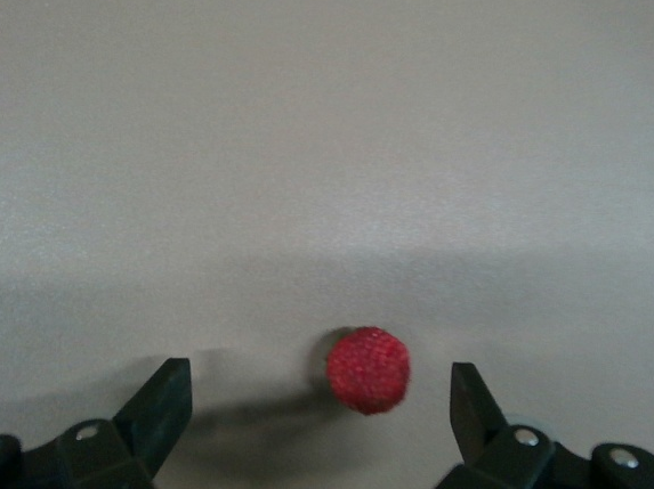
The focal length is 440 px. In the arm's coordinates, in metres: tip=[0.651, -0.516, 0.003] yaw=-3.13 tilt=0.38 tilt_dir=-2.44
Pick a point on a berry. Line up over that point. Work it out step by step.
Berry: at (369, 369)
Where the gripper would land: (317, 383)
Error right in the image ~ 0.015 m
Error up in the image ~ 0.008 m
Image right, in the arm's axes = (cos(yaw), sin(yaw)) = (cos(-3.13), sin(-3.13)) = (-1.000, -0.012)
Image up, in the arm's axes = (-sin(yaw), cos(yaw)) = (0.012, -1.000)
Move = error right * image right + error up * image up = 0.015 * (-1.000, -0.012) + 0.008 * (0.012, -1.000) = (-0.015, -0.008) m
New position = tip + move = (0.651, -0.516) + (-0.015, -0.008) = (0.636, -0.524) m
Distance to move = sqrt((-0.015)**2 + (-0.008)**2) = 0.017 m
Lined up before moving (within 0.02 m)? 0.017 < 0.02, so yes
